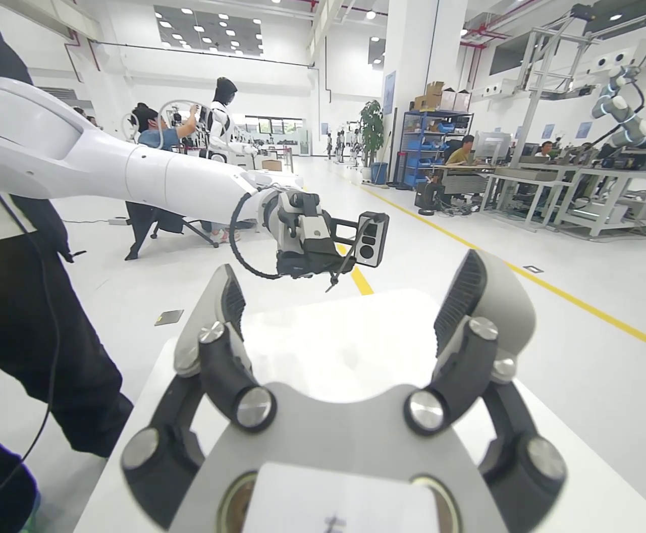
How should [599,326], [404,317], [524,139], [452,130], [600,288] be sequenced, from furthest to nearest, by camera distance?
[452,130] → [524,139] → [600,288] → [599,326] → [404,317]

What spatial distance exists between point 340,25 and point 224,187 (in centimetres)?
818.0

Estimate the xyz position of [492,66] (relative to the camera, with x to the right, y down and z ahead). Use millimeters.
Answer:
(3833, -4677, 5745)

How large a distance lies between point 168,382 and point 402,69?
5.743 meters

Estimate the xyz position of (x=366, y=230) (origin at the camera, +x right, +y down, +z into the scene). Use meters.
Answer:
(0.029, -0.023, 0.273)

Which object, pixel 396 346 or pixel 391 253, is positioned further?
pixel 391 253

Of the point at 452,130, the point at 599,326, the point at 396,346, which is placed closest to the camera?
the point at 396,346

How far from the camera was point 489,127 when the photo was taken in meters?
5.009

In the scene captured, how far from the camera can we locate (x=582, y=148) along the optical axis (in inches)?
114.89

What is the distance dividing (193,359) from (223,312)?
1.8 cm

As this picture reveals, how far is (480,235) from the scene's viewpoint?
2.888 m

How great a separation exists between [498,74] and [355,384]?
800.7 cm

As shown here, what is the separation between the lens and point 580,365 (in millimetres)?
1214

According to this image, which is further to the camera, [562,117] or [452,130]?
[452,130]

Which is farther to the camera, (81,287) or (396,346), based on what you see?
(81,287)

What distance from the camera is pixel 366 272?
203.0cm

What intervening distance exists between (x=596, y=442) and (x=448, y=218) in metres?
2.984

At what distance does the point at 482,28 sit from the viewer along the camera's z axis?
18.107ft

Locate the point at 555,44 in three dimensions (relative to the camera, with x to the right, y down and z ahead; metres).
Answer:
(2.770, -2.662, 2.902)

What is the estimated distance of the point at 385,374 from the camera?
1.289 ft

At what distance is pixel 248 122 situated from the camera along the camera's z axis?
6.399 meters

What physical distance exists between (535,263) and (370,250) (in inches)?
107.08

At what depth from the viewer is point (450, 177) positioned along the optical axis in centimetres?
378.0
